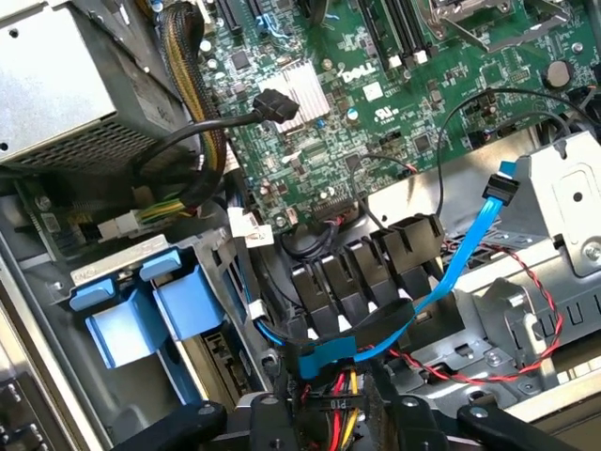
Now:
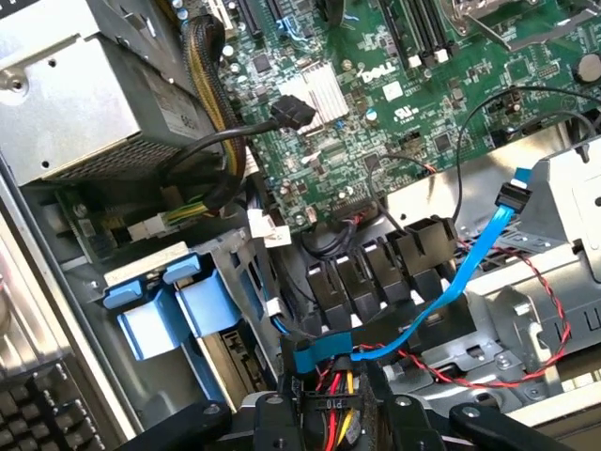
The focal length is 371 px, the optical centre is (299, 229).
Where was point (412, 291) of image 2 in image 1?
[400, 290]
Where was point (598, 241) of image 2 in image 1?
[577, 235]
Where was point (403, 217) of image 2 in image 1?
[384, 218]
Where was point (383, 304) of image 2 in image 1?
[371, 304]
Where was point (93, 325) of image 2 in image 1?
[57, 331]
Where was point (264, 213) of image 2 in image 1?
[245, 212]
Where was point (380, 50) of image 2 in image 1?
[360, 50]
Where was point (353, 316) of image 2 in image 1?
[340, 317]
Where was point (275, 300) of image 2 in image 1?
[258, 302]
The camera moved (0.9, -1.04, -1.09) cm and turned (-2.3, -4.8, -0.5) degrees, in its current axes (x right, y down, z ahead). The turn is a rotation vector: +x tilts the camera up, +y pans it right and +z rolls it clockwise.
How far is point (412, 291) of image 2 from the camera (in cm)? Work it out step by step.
In image 1: (400, 290)
Lens distortion: small
Corrected for the turn = (400, 290) rotated by (2.3, 4.8, 0.5) degrees = (433, 277)
Disparity in x = 433 − 412 = 21 px
Pixels from centre = 433 − 299 = 134 px
Depth = (focal length × move right − pixels from centre × move ahead) / disparity = (371 × 0.9 − 134 × (-1.09)) / 21 = (333.9 − (-146.06)) / 21 = 479.96 / 21 = 22.9 cm
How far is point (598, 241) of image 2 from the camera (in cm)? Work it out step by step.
In image 1: (577, 235)
Lens distortion: small
Corrected for the turn = (577, 235) rotated by (2.3, 4.8, 0.5) degrees = (629, 223)
Disparity in x = 629 − 598 = 31 px
Pixels from centre = 629 − 299 = 330 px
Depth = (focal length × move right − pixels from centre × move ahead) / disparity = (371 × 0.9 − 330 × (-1.09)) / 31 = (333.9 − (-359.7)) / 31 = 693.6 / 31 = 22.4 cm
